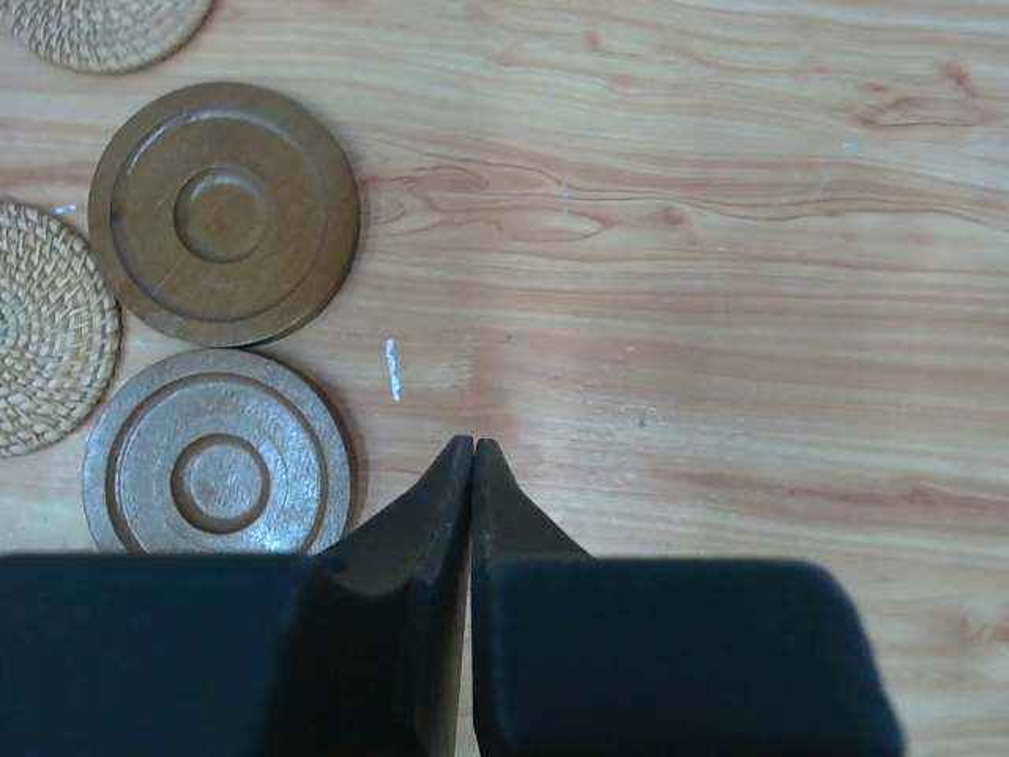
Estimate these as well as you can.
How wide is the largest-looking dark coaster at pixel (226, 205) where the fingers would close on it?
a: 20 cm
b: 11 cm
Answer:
b
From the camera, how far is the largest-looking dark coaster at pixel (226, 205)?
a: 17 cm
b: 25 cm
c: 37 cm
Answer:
b
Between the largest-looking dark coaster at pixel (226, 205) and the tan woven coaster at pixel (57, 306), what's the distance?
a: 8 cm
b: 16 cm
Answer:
a
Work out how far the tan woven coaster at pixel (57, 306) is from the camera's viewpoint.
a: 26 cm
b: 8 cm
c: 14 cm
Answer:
a
